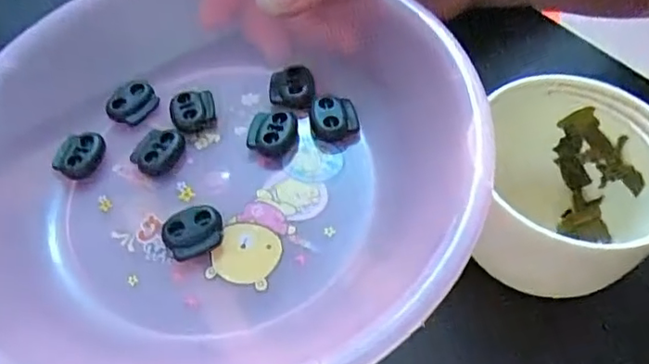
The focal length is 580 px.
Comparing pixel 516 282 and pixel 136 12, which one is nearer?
pixel 516 282

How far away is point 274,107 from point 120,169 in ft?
0.22

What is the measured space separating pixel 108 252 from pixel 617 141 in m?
0.19

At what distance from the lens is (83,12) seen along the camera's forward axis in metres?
0.25

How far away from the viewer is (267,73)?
254 mm

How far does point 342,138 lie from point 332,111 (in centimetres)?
1.1

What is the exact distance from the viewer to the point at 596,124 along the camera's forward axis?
0.22 meters

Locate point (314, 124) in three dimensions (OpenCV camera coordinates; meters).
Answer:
(-0.004, -0.023, 0.237)

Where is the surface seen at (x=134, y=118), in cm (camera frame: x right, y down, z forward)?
(-8.2, -2.7, 24.6)

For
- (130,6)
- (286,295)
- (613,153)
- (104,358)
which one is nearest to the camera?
(104,358)

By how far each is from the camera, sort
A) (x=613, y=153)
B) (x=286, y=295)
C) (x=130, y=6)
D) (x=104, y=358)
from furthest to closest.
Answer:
(x=130, y=6) > (x=613, y=153) > (x=286, y=295) > (x=104, y=358)

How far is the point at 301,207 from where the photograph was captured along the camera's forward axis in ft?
0.71

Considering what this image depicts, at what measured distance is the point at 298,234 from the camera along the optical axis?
211mm

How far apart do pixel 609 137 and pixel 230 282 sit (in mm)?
145

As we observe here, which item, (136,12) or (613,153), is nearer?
(613,153)

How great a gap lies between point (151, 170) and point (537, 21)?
20.5 centimetres

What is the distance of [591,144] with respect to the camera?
8.82 inches

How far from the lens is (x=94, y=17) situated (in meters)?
0.25

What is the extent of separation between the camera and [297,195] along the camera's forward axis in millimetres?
219

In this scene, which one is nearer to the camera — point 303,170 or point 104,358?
point 104,358

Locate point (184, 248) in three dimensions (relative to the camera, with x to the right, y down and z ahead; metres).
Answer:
(-0.050, 0.024, 0.206)

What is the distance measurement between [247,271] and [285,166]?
4.6 cm

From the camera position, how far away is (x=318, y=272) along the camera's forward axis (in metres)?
0.20
